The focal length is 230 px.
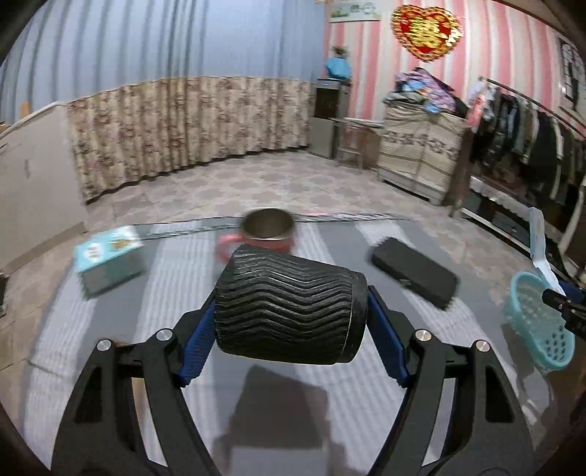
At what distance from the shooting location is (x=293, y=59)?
2.167 metres

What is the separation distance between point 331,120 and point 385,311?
277.0 cm

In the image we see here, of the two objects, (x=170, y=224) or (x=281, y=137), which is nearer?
(x=170, y=224)

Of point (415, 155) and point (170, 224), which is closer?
point (170, 224)

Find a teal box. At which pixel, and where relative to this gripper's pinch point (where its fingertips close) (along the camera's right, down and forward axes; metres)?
[108, 256], offset (-0.246, -0.003, 0.097)

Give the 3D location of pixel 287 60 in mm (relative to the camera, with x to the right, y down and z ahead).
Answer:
(-62, -2065, 2132)

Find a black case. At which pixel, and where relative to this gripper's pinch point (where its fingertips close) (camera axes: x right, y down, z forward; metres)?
(414, 271), offset (0.180, 0.022, 0.168)

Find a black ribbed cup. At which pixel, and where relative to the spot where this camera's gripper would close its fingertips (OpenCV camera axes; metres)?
(289, 311), offset (-0.001, 0.000, -0.036)

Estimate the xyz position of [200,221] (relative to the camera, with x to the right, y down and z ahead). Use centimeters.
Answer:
(-16.7, -2.0, 38.9)

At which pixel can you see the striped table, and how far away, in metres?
[121, 330], 0.189 metres

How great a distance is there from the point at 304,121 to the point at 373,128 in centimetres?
100.2

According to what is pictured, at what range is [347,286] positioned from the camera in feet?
0.347

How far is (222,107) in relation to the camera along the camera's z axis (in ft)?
6.656

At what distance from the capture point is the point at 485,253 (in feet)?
3.982

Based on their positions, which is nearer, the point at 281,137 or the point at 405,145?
the point at 405,145

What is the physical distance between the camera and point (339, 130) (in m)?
2.486

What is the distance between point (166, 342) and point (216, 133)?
246.7 cm

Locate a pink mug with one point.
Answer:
(267, 234)

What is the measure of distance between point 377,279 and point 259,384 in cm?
21.3

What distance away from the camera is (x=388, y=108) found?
179.2 centimetres

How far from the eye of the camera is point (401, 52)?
5.640ft

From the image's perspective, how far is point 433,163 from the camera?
5.501ft
